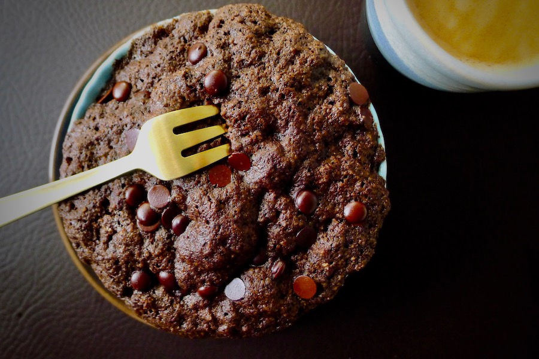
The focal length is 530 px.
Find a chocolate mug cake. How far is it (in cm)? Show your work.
Pixel: (241, 200)
Opposite edges: (173, 332), (291, 21)
Apparent size = √((291 − 173)² + (332 − 21)²) = 333 px
Real size ≈ 10.2 cm
Distance from the camera = focal length × real size ÷ apparent size = 530 × 10.2 ÷ 333 = 16.2 cm
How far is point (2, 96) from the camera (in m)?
0.21
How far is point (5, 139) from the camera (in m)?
0.21
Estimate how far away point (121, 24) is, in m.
0.21
